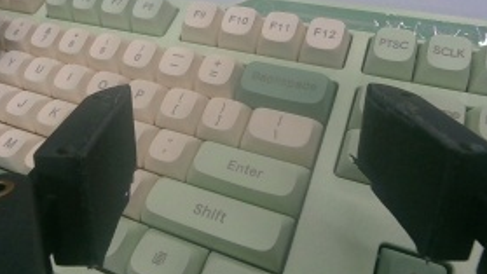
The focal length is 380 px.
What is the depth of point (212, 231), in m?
0.120
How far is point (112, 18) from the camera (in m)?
0.188
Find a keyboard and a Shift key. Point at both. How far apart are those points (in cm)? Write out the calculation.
Keyboard: pixel (260, 239), depth ≈ 11.6 cm
Shift key: pixel (231, 226), depth ≈ 12.1 cm
Difference across the image ≈ 0.9 cm
Depth difference = 12.1 − 11.6 = 0.5 cm
Straight-line distance = √(difference across the image² + depth difference²) = √(0.9² + 0.5²) = 1.0 cm
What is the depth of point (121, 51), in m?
0.174
